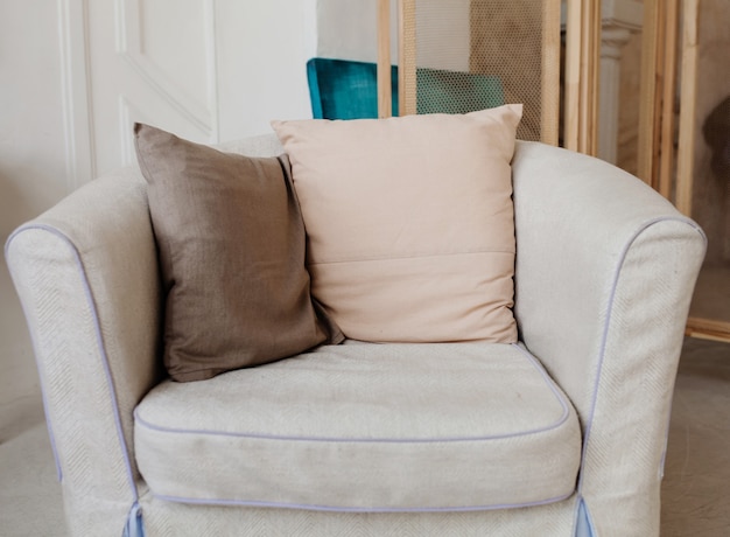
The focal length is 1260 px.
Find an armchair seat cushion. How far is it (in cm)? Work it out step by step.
Position in the image: (365, 432)
Edge pixels: (134, 439), (578, 425)
Size in the image = √((578 - 134)² + (439 - 425)²) = 444 px
Physical size ≈ 51.9 cm
Distance from the camera = focal length · physical size / size in the image = 1260 · 51.9 / 444 = 147.3 cm
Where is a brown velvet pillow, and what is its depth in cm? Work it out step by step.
Position in the image: (225, 257)
Edge pixels: (190, 143), (255, 364)
Size in the image = √((255 - 190)² + (364 - 143)²) = 230 px
Physical size ≈ 30.0 cm
Distance from the camera = focal length · physical size / size in the image = 1260 · 30.0 / 230 = 164.3 cm
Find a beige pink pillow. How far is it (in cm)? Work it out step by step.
Position in the image: (409, 222)
Edge pixels: (346, 121), (491, 341)
Size in the image = √((491 - 346)² + (341 - 121)²) = 263 px
Physical size ≈ 37.6 cm
Distance from the camera = focal length · physical size / size in the image = 1260 · 37.6 / 263 = 180.1 cm
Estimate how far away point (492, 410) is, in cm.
148.3
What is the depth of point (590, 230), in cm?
156.1
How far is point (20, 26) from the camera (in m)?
2.31
